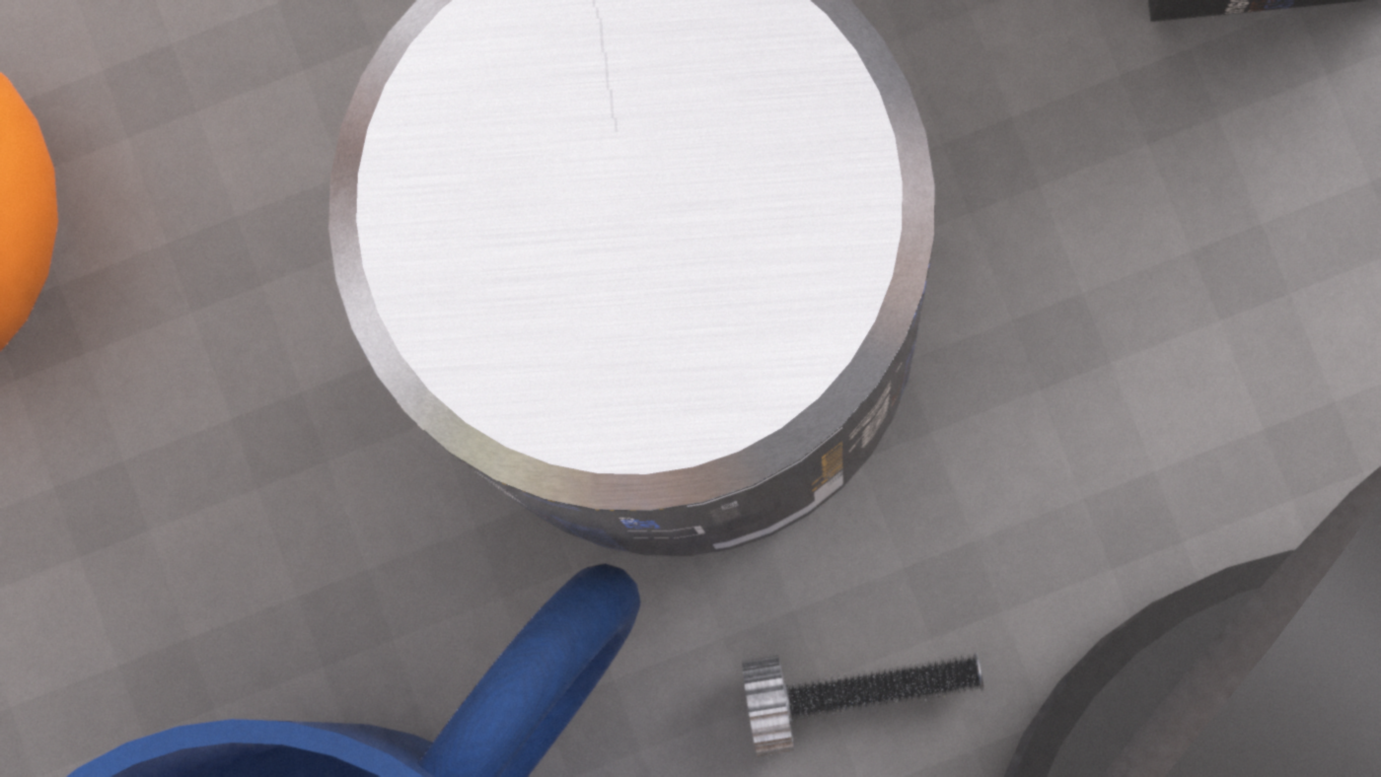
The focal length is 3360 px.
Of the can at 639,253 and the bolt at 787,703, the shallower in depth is the can.
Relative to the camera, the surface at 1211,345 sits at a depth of 20.1 in.
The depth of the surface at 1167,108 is 20.2 in.
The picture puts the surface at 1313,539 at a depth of 16.1 in.
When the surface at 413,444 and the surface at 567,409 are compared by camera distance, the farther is the surface at 413,444.
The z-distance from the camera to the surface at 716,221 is 15.9 in.
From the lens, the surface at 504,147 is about 16.0 in away.
